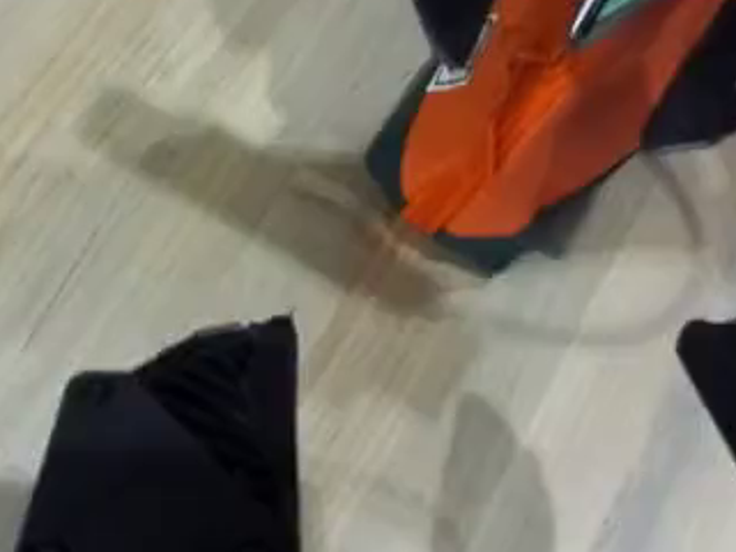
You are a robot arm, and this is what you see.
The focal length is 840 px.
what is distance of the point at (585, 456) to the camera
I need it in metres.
approximately 0.351m

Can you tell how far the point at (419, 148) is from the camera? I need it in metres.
approximately 0.331m

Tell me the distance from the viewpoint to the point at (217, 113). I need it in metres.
approximately 0.353m

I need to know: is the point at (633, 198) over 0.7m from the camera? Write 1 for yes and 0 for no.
0

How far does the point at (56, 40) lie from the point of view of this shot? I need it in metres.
approximately 0.344m

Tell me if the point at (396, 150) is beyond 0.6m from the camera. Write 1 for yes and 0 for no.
0

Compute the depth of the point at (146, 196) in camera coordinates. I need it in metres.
approximately 0.335m

